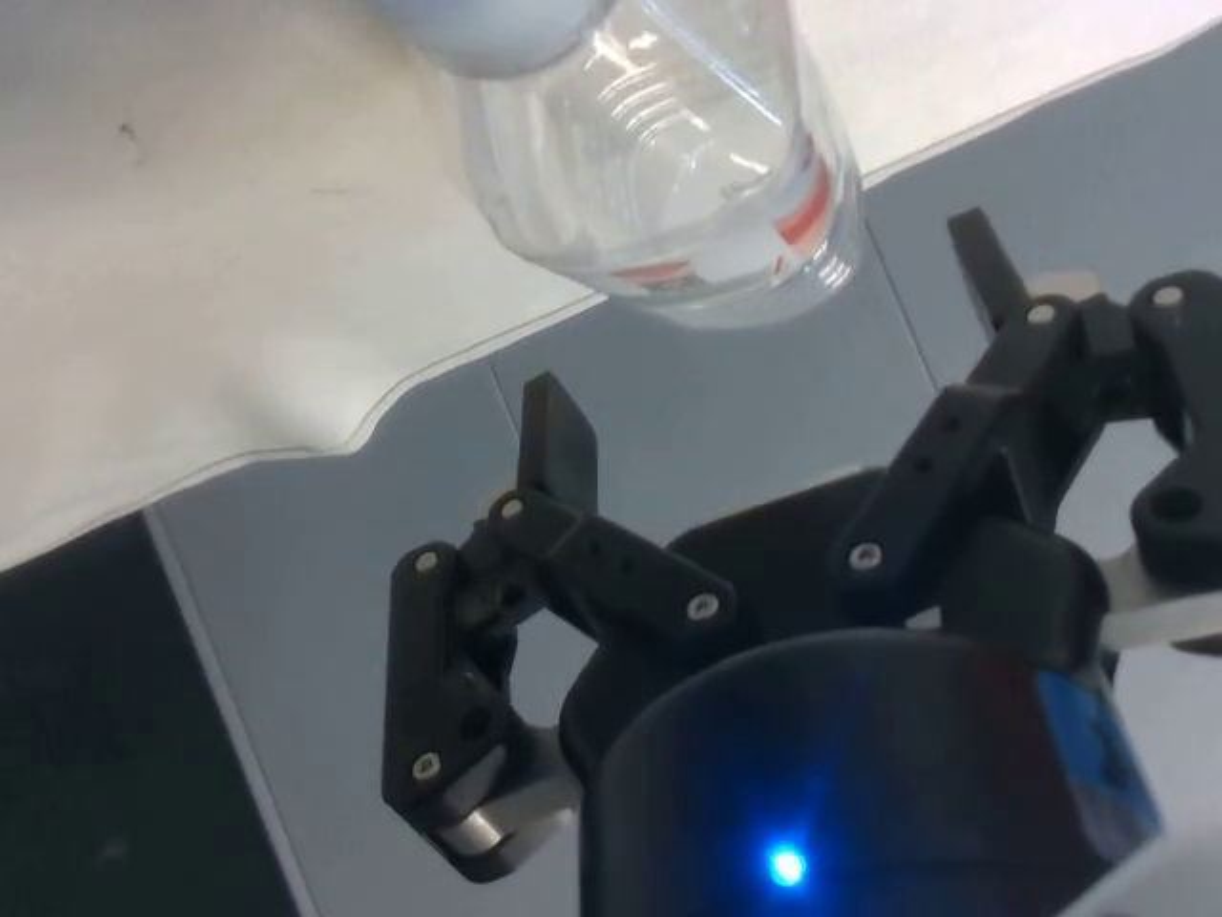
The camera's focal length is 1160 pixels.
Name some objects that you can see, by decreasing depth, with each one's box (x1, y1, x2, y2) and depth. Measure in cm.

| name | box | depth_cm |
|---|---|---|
| white cloth | [0, 0, 1222, 567] | 29.1 |
| clear plastic bottle | [458, 0, 863, 325] | 18.6 |

